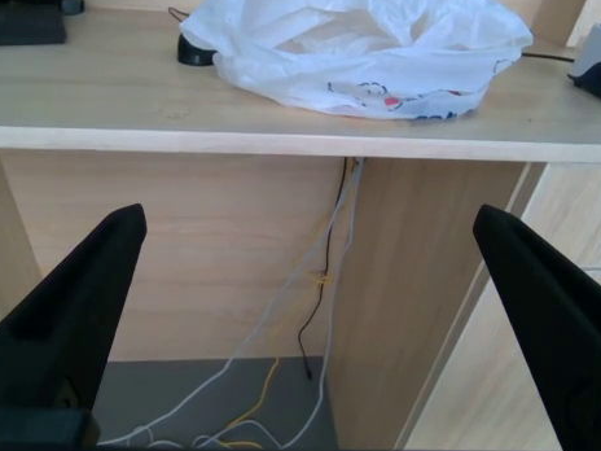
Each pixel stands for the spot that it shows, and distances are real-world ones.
How much is the distance from the spot at pixel 286,388 to the spot at pixel 222,290?

346 mm

Report the depth value at the spot at pixel 433,56.

397 mm

Can you tell how far the spot at pixel 222,290 is from the camera?

1091 mm

What is the depth value of the spot at pixel 286,388?

1185 mm

Which of the spot at pixel 367,388 and the spot at pixel 126,395 is the camera farther from?

the spot at pixel 126,395

Which is nearest the camera out of the spot at pixel 341,201 and the spot at pixel 543,223?

the spot at pixel 543,223

